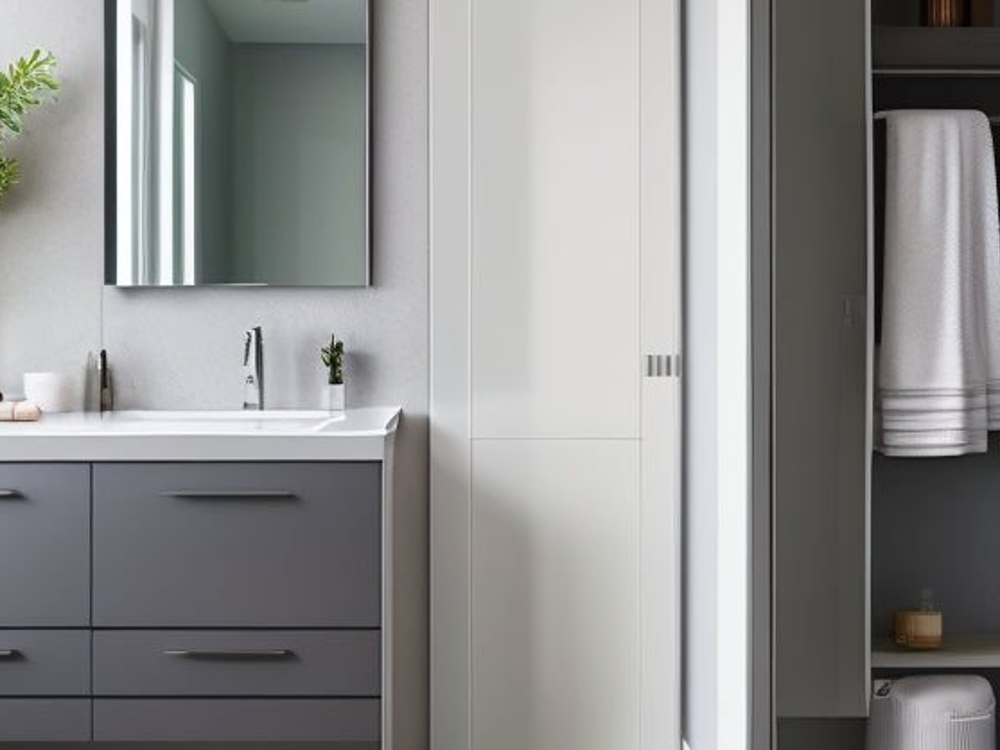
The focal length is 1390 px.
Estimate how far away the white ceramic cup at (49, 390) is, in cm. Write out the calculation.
Opposite edges: (23, 393), (83, 393)
True size ≈ 14.4 cm
Size in pixels = 83 - 23 = 60 px
Depth = focal length * true size / size in pixels = 1390 * 14.4 / 60 = 333.6 cm
